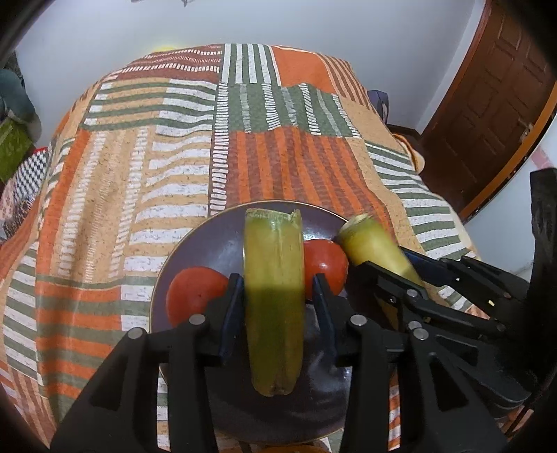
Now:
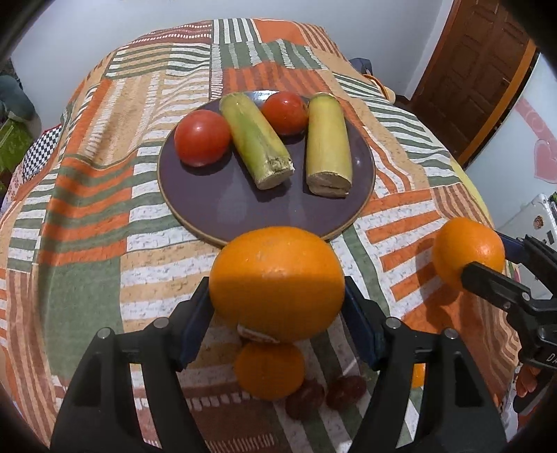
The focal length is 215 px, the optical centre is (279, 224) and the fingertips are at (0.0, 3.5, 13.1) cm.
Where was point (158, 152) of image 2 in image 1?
[148, 297]
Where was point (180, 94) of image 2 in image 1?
[172, 171]
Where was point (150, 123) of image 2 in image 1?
[134, 220]
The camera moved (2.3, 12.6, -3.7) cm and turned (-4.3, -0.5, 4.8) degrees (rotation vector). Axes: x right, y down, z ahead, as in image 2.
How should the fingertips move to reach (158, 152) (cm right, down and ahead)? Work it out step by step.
In image 1: (148, 297)
Lens distortion: too large to triangulate
Depth by eye ≈ 17.6 cm
Right of the camera ≈ -11.8 cm
Down from the camera ≈ -7.0 cm
Offset = (right, down, depth) - fingertips = (-11.8, -7.0, 17.6) - (0.0, 3.5, 13.1) = (-11.8, -10.5, 4.5) cm
Between the fingers? no
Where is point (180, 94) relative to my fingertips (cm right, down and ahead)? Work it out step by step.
In image 1: (172, 171)
Lens distortion: too large to triangulate
Depth by eye ≈ 22.5 cm
Right of the camera ≈ -13.2 cm
Down from the camera ≈ -17.4 cm
Offset = (right, down, depth) - fingertips = (-13.2, -17.4, 22.5) - (0.0, 3.5, 13.1) = (-13.2, -20.9, 9.4) cm
Between the fingers? no
